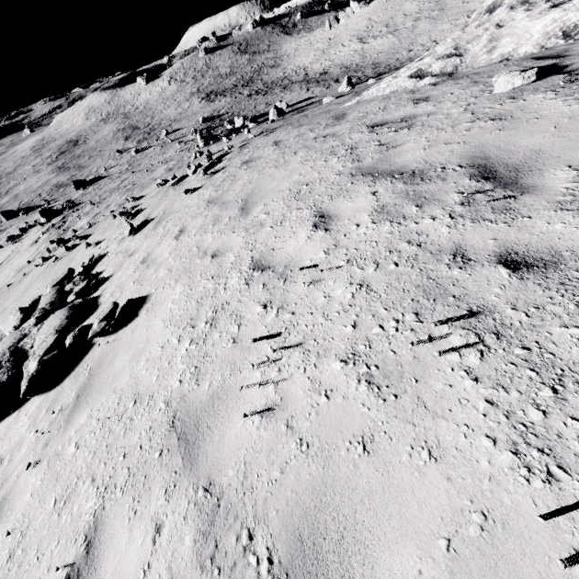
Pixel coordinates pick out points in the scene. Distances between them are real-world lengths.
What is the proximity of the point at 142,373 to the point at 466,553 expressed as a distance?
143 inches

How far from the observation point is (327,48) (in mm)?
61936

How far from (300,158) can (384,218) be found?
3708 millimetres

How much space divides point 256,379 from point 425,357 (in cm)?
145

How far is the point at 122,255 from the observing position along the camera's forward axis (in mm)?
8484

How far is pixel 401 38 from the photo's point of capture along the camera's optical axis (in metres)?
47.4

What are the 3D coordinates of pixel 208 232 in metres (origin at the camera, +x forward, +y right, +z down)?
(6.01, -1.66, -1.15)

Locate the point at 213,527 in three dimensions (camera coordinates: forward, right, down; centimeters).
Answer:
(201, -52, 163)

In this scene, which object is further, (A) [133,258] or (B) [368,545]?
(A) [133,258]

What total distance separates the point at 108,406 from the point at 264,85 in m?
68.9

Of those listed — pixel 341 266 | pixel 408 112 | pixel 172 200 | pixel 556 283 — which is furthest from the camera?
pixel 172 200

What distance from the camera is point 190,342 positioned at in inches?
145

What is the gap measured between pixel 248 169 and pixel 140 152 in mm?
48426

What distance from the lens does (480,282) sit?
7.49 ft

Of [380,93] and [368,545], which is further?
[380,93]

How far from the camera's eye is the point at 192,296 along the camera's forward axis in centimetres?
451

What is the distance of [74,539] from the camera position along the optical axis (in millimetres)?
2573

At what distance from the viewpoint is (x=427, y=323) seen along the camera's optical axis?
7.35ft

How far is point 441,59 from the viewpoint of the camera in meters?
7.24

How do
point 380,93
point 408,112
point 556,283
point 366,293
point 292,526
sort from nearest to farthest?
point 292,526 → point 556,283 → point 366,293 → point 408,112 → point 380,93

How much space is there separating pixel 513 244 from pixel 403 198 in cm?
145

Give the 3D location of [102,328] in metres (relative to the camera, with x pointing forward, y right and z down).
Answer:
(4.98, -3.15, 0.66)

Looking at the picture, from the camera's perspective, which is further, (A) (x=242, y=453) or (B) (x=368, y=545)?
(A) (x=242, y=453)
